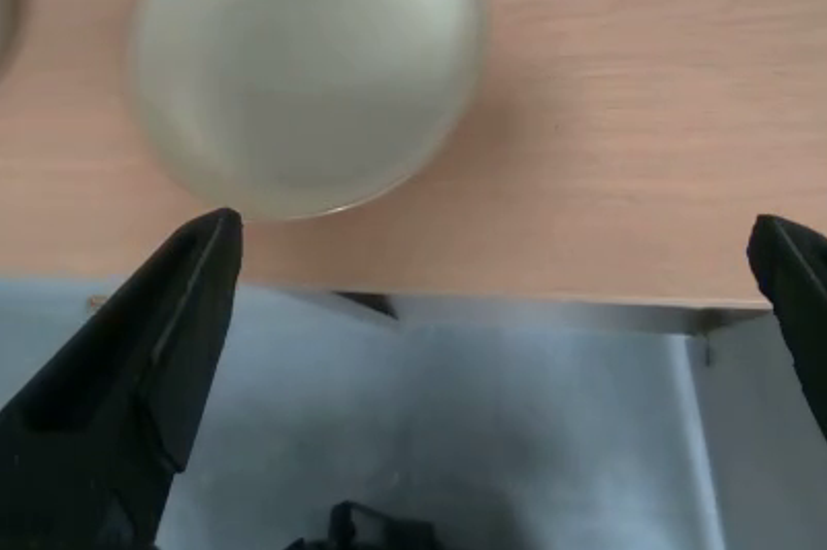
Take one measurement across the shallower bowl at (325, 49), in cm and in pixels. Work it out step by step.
Physical size ≈ 14.7 cm
Edge pixels: (130, 49), (481, 49)
Apparent size = 481 - 130 = 351 px
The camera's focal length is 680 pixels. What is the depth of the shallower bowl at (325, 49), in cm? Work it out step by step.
Depth = focal length * physical size / apparent size = 680 * 14.7 / 351 = 28.5 cm
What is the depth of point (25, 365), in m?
0.840
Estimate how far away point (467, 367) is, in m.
1.044
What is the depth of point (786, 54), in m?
0.269
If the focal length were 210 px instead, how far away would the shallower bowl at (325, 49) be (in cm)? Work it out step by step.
Depth = focal length * physical size / apparent size = 210 * 14.7 / 351 = 8.8 cm
